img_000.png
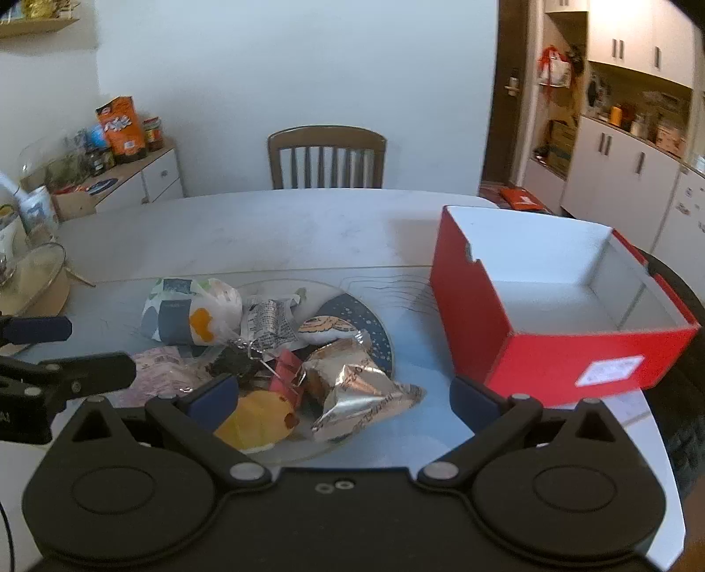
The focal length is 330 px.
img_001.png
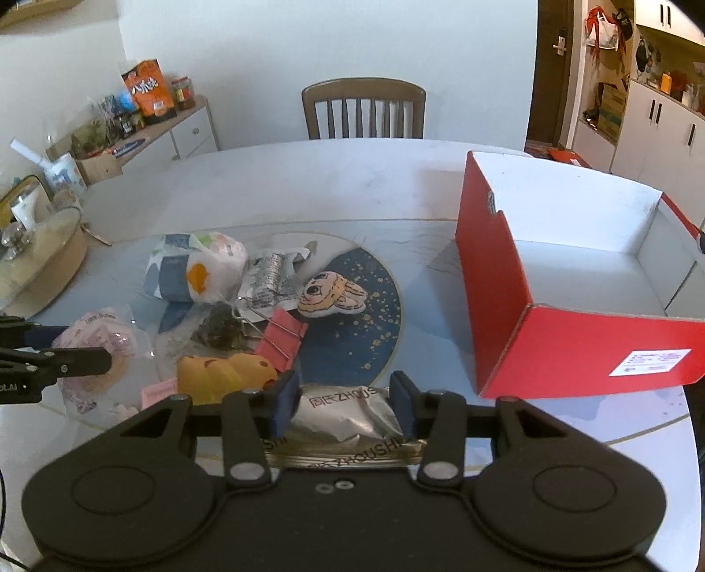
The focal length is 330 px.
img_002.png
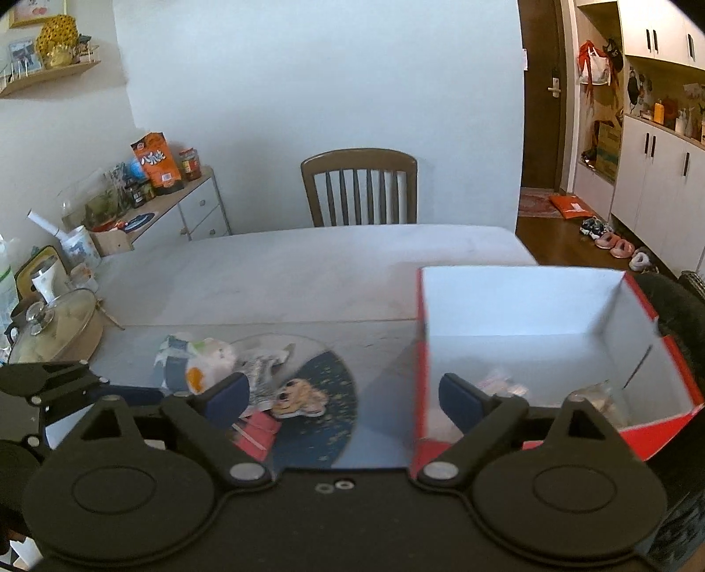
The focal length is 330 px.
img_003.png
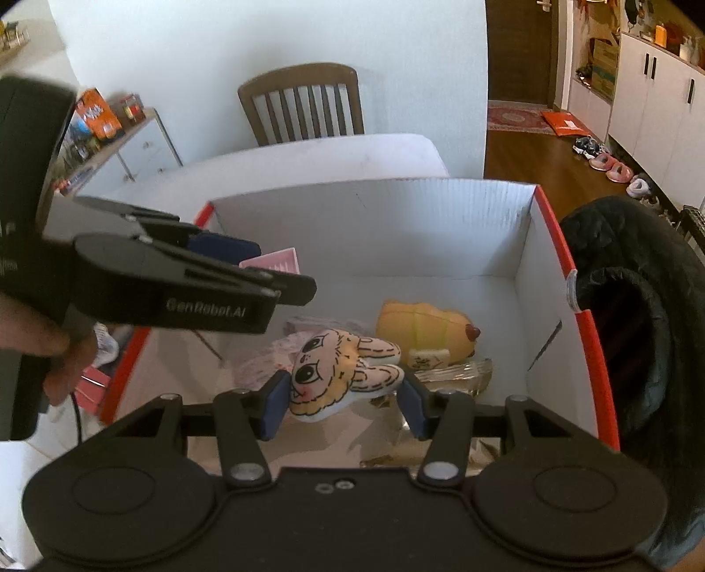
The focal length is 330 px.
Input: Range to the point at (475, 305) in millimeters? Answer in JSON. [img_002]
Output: {"value_mm": 375}
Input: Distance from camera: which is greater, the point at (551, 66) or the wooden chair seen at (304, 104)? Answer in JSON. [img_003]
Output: {"value": "point at (551, 66)"}
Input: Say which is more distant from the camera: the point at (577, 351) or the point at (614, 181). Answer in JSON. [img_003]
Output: {"value": "point at (614, 181)"}
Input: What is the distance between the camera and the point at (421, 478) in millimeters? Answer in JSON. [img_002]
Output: {"value_mm": 55}
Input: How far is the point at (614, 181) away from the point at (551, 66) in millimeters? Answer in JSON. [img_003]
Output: {"value_mm": 1249}
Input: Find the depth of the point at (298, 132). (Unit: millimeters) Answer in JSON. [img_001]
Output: {"value_mm": 1193}
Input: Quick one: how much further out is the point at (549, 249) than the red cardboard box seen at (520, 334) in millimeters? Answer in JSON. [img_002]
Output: {"value_mm": 1509}
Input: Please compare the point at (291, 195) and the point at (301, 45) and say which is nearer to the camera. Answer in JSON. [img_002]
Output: {"value": "point at (301, 45)"}
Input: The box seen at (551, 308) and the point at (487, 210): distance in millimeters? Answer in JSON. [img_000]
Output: {"value_mm": 161}
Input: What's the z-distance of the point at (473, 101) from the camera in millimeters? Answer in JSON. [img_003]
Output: {"value_mm": 979}
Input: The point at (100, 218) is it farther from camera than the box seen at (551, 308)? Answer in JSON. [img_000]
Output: {"value": true}
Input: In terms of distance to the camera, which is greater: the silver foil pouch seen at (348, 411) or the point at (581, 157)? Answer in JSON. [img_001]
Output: {"value": "point at (581, 157)"}
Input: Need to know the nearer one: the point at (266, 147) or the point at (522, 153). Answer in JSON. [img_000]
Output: {"value": "point at (266, 147)"}
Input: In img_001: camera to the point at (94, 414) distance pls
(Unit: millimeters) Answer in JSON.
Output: {"value_mm": 234}
